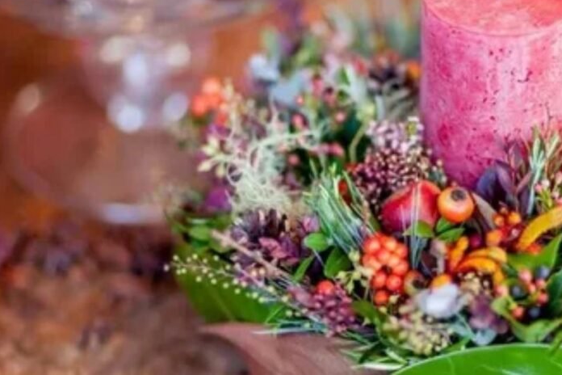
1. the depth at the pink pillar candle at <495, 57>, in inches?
approximately 35 in
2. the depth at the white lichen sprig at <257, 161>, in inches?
approximately 38 in
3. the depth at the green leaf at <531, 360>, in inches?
approximately 35 in
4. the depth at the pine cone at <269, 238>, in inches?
approximately 36 in
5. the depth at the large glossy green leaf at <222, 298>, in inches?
approximately 38 in
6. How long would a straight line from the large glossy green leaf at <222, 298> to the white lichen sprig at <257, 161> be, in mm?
approximately 67 mm
